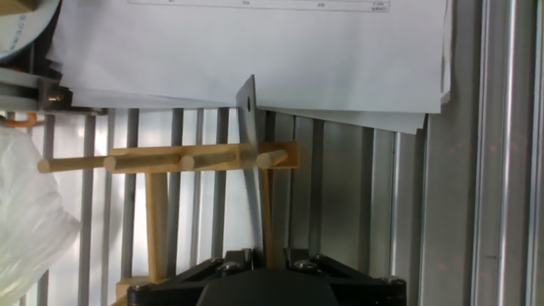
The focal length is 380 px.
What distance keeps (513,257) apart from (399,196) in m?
0.094

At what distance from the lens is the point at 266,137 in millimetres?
319

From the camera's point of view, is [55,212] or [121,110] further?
[121,110]

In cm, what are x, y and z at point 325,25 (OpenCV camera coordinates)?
(4.0, -9.7, 30.2)

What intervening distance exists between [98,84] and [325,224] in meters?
0.218

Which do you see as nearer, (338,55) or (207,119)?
(338,55)

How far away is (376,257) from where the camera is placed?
303mm

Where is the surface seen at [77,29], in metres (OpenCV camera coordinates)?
(-0.167, -0.102, 0.327)

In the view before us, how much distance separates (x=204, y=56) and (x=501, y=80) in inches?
9.05

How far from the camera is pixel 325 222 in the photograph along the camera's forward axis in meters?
0.309

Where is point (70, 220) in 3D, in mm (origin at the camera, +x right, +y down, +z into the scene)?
(-163, 57, 308)

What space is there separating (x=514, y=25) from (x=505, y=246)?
6.55 inches

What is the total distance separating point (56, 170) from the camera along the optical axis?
0.241m

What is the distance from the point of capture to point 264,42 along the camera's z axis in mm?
308

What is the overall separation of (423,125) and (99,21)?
28.0 centimetres

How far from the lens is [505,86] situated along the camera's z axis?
290 millimetres

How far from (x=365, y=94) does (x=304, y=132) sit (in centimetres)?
5.6

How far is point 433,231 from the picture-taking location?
297mm

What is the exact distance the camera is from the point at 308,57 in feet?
0.991

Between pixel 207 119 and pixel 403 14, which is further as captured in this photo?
pixel 207 119

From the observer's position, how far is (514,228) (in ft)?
0.946
